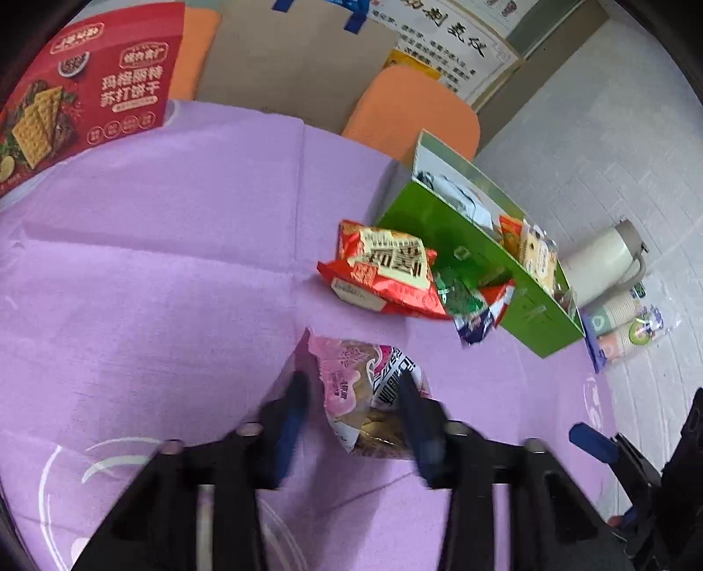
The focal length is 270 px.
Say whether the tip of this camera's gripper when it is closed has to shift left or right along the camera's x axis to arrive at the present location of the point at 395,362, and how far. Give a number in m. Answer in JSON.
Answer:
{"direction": "right", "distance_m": 0.021}

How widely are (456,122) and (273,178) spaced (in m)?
0.59

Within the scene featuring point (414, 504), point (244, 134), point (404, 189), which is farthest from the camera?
point (244, 134)

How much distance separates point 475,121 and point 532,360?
0.64 m

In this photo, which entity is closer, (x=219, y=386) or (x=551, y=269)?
(x=219, y=386)

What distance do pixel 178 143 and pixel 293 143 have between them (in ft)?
0.41

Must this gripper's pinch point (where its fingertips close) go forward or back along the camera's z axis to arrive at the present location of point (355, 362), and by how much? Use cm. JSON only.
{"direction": "back", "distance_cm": 2.4}

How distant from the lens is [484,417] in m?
0.19

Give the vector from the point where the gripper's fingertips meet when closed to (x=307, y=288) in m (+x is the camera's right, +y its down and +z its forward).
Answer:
(-0.029, -0.048, 0.040)

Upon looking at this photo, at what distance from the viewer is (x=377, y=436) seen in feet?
0.33

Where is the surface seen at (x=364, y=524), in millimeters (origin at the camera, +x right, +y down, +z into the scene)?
(6, 115, 112)

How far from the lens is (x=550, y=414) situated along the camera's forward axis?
240 mm

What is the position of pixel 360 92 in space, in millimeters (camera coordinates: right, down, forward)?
(19, -545, 522)

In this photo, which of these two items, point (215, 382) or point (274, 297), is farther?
point (274, 297)

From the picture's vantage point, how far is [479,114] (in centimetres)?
75.7

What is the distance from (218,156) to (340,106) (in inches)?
20.73

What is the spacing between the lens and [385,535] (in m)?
0.11

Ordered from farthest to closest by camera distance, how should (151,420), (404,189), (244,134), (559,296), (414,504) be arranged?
(559,296), (244,134), (404,189), (414,504), (151,420)

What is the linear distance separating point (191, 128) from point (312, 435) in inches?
11.83

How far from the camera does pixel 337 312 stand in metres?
0.17

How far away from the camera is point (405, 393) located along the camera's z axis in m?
0.10

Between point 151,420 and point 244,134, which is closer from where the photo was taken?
point 151,420

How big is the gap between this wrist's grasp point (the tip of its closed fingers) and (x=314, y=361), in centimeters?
2.8

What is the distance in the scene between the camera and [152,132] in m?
0.17

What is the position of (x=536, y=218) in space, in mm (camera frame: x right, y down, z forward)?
(580, -287, 677)

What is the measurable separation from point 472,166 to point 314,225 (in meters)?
0.27

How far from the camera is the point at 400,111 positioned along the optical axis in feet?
1.62
